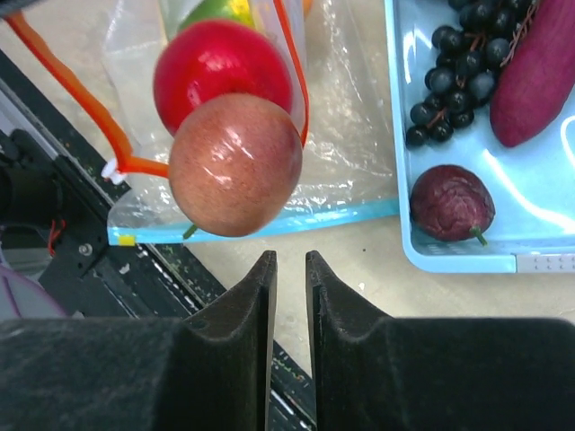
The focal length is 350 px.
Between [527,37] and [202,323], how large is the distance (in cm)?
28.9

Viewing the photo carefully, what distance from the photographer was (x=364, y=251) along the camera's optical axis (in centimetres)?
31.7

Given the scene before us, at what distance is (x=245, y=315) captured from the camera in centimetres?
8.0

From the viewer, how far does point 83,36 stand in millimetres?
417

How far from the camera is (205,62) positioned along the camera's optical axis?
17.3cm

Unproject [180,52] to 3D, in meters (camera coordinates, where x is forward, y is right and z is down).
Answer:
(0.178, -0.058, -0.085)

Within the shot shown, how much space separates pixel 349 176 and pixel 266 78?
6.06 inches

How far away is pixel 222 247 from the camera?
1.174ft

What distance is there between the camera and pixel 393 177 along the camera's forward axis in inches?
12.05

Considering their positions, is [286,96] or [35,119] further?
[35,119]

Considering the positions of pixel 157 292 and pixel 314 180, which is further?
pixel 157 292

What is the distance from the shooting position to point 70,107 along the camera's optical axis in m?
0.420

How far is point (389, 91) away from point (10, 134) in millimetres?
456

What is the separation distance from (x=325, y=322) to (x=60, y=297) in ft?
1.436

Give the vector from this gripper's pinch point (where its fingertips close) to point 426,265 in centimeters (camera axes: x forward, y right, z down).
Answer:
(7.4, 8.5, 1.3)

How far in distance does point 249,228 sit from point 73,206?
0.341 m

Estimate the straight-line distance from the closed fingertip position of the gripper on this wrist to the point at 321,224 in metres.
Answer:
0.148

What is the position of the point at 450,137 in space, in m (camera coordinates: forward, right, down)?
(0.285, 0.128, -0.067)

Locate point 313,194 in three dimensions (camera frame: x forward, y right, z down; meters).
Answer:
(0.324, 0.018, -0.024)

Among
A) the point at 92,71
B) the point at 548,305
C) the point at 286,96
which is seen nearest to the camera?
the point at 286,96

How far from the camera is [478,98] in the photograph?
26.5cm

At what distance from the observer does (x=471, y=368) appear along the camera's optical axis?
31 mm

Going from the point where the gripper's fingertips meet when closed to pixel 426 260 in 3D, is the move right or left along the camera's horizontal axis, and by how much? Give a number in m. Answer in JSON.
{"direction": "right", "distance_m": 0.085}

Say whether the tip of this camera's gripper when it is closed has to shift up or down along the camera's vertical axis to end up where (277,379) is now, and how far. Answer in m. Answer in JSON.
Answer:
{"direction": "down", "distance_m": 0.137}

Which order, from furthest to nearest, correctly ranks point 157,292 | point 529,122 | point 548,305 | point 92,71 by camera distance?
point 92,71, point 157,292, point 548,305, point 529,122

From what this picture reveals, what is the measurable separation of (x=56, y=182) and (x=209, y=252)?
0.205 metres

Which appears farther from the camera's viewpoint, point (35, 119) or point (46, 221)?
point (35, 119)
